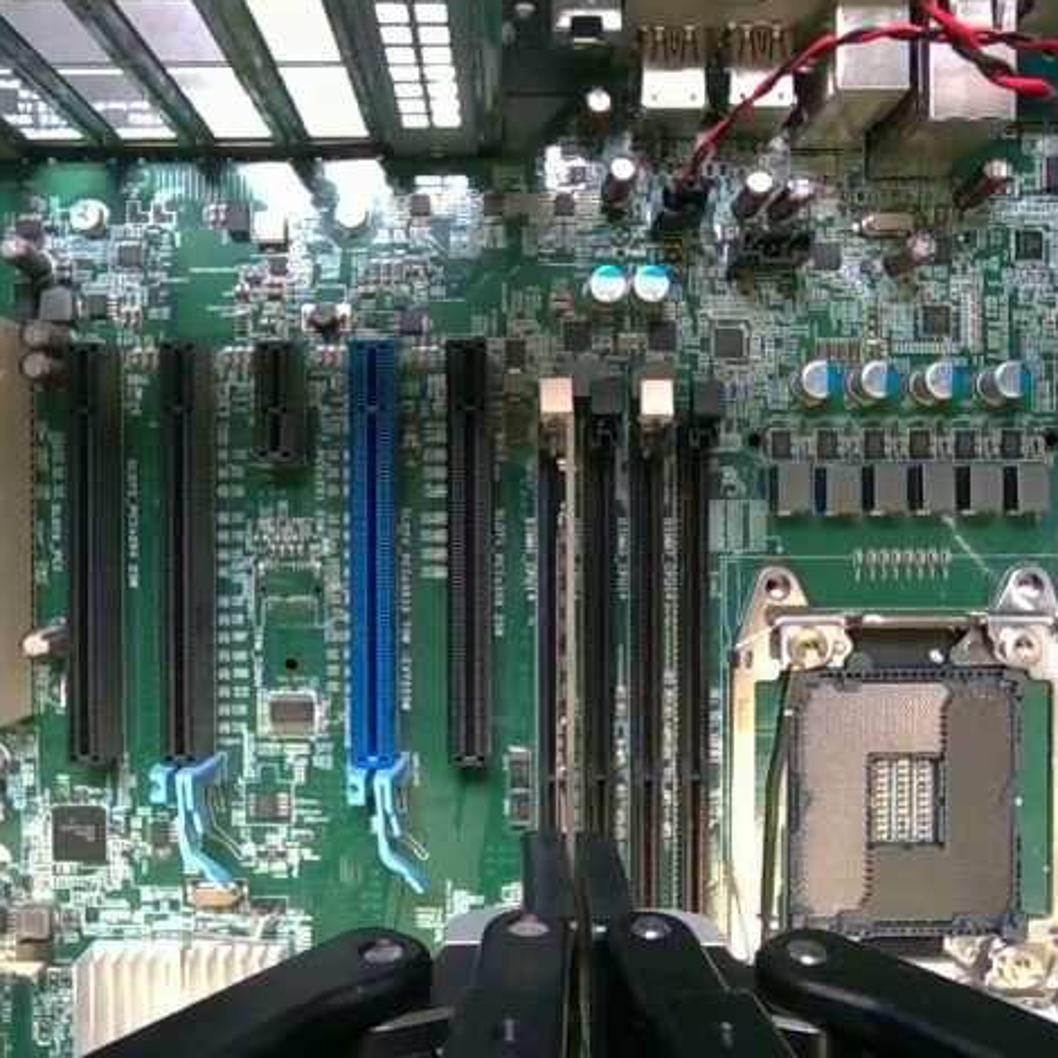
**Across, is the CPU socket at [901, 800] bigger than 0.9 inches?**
Yes.

